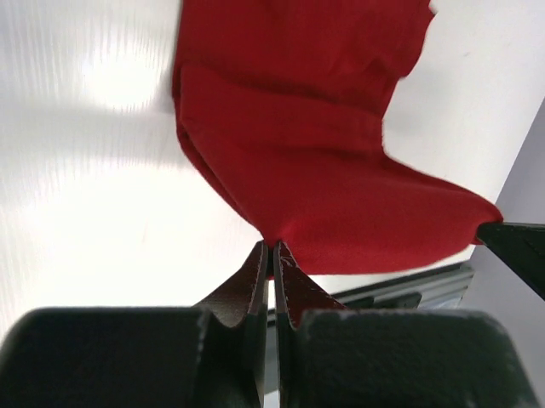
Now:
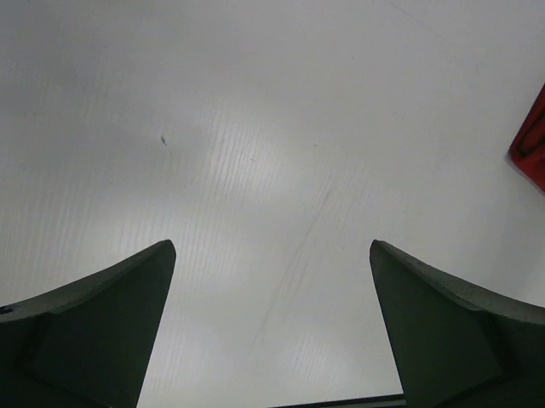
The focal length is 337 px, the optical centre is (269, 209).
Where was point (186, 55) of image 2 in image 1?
out of view
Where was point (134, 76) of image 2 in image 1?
out of view
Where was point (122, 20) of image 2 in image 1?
out of view
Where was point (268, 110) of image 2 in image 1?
out of view
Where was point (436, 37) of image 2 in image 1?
out of view
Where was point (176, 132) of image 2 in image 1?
out of view
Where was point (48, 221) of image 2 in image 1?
out of view
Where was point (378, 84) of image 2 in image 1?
out of view
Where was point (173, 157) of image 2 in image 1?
out of view
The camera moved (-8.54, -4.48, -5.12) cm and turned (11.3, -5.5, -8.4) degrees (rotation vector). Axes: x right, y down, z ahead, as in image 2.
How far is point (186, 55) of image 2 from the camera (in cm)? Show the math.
Match in image 1: out of view, so can't triangulate
Depth ≈ 24.2 cm
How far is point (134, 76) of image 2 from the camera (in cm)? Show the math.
Match in image 1: out of view, so can't triangulate
Depth ≈ 23.4 cm
